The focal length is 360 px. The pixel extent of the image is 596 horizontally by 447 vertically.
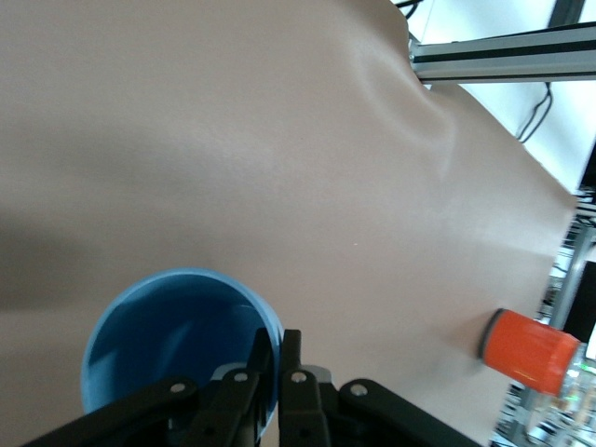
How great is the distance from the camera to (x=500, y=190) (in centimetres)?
85.3

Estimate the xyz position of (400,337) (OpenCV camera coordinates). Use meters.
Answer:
(0.196, 0.216, 0.706)

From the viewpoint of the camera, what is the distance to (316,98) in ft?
1.369

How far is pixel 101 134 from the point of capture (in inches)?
11.17

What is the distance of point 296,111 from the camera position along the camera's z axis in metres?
0.403

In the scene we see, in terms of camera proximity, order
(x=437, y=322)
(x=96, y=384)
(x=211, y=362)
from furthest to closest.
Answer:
(x=437, y=322)
(x=211, y=362)
(x=96, y=384)

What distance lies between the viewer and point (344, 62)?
17.01 inches

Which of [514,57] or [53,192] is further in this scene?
[514,57]

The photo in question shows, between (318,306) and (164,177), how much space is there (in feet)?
0.951

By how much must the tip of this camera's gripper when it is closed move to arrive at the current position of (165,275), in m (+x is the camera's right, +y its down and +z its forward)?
(-0.052, -0.040, 0.001)

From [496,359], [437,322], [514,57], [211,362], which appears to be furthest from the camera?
[496,359]

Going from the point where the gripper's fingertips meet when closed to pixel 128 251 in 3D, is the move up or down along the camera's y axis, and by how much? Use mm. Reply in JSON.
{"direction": "up", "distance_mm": 40}

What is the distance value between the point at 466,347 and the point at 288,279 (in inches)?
28.94

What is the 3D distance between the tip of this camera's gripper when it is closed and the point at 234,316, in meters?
0.081

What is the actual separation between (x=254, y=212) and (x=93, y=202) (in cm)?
16.0

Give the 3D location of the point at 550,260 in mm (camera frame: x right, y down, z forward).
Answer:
(943, 124, 1349)

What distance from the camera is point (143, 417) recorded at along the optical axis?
9.7 centimetres

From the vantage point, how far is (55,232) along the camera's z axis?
28.0cm

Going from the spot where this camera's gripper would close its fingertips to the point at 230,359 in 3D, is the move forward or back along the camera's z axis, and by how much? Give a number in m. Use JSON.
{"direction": "forward", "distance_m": 0.071}

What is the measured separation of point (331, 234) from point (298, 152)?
12.9 cm

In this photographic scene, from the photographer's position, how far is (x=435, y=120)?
58.9cm

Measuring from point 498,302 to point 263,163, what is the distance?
95.8 cm

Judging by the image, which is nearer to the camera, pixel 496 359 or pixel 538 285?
pixel 496 359

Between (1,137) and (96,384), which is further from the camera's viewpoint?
(1,137)

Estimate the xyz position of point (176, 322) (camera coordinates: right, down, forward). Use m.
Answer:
(-0.071, 0.054, 0.205)

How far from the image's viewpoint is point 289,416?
0.092m

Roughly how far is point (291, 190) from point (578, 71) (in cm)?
32.0
